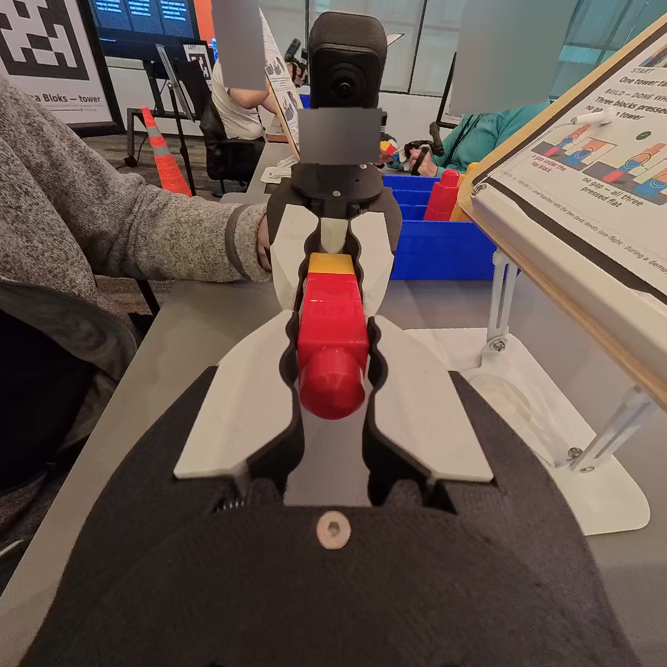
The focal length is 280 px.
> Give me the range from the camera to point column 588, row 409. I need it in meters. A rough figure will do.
approx. 0.30 meters
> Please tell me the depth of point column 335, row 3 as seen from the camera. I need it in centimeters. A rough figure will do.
approx. 354 centimeters
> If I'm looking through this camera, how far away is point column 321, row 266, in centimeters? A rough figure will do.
approx. 19 centimeters
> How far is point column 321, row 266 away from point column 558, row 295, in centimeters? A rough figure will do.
approx. 15 centimeters
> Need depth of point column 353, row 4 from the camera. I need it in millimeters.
approx. 3570 millimeters
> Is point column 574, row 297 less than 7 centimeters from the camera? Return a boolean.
false
